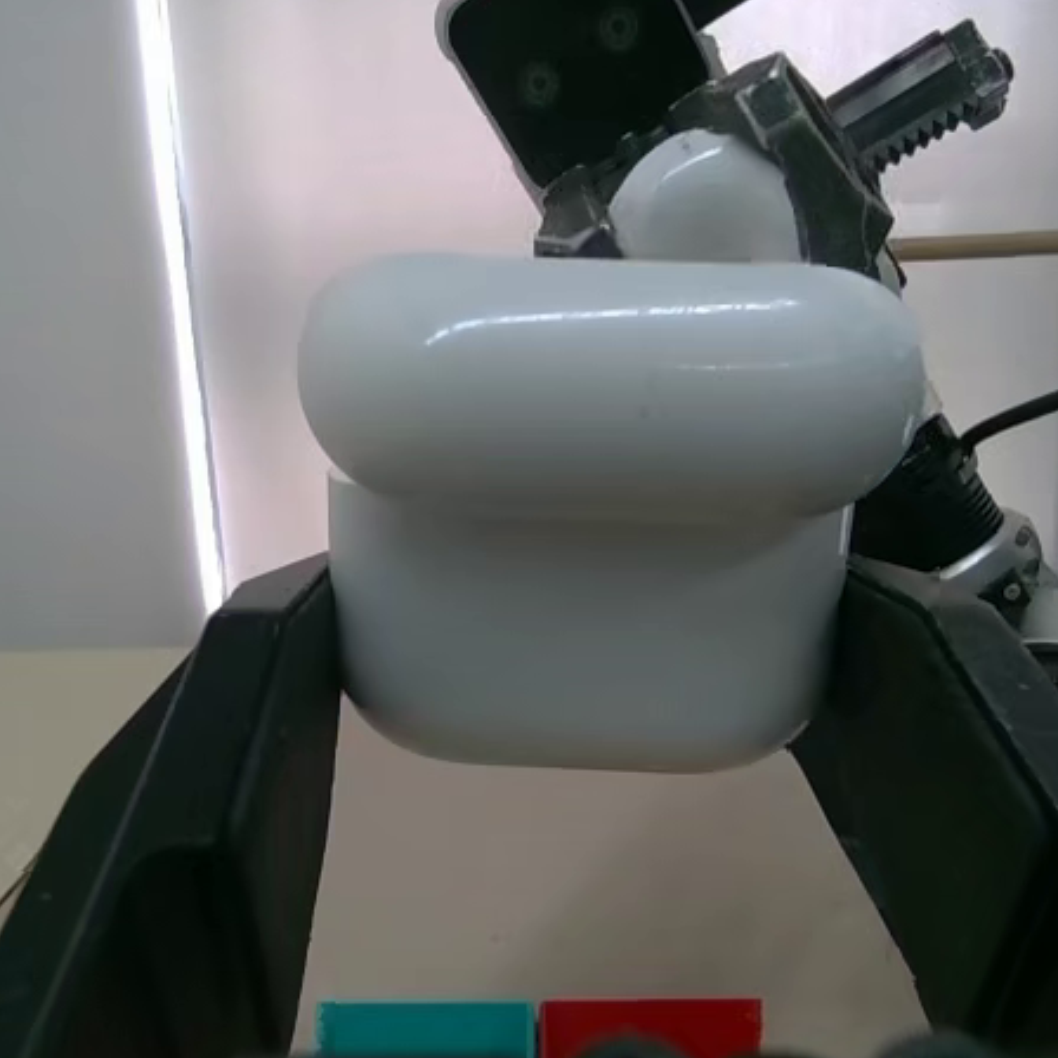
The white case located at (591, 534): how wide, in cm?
4.8
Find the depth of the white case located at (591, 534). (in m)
0.084
